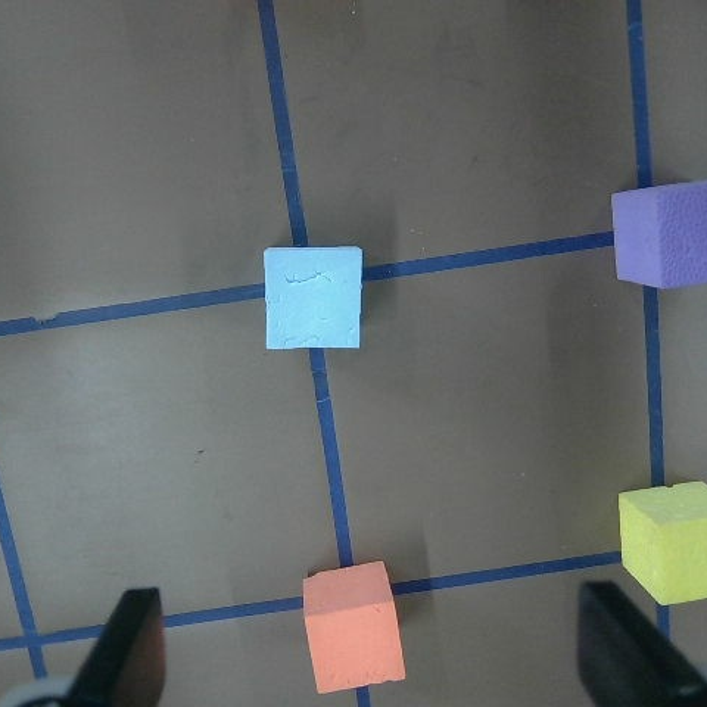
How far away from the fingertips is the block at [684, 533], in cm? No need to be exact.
37 cm.

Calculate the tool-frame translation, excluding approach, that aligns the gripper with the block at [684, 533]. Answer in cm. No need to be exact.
Right: 23 cm, down: 9 cm.

